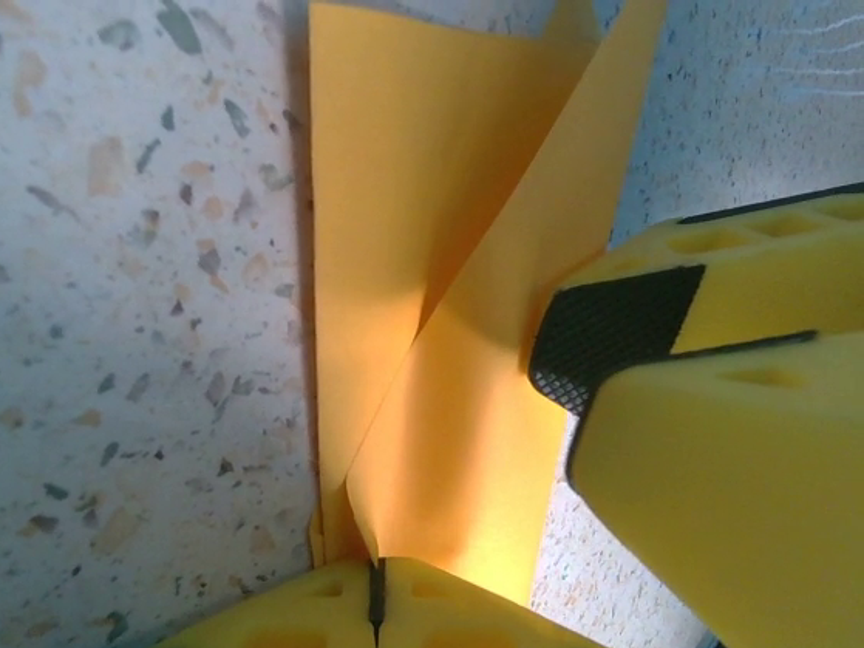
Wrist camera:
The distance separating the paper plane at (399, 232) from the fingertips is 54 mm.
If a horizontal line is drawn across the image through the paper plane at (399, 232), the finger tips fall below it.
